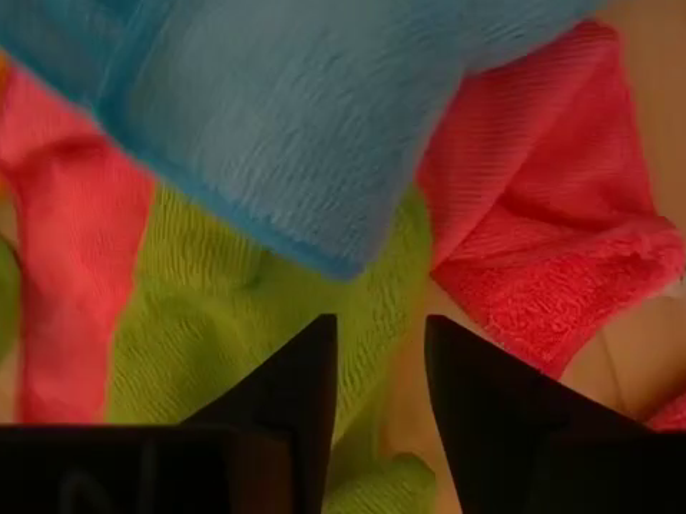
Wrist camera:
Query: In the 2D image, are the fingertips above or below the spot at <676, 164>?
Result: below
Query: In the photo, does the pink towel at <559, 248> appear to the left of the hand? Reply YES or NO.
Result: NO
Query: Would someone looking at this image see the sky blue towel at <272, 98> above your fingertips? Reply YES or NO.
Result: YES
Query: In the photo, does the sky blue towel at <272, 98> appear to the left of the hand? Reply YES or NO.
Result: YES
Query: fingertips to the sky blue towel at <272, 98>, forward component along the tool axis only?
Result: 0.9 cm
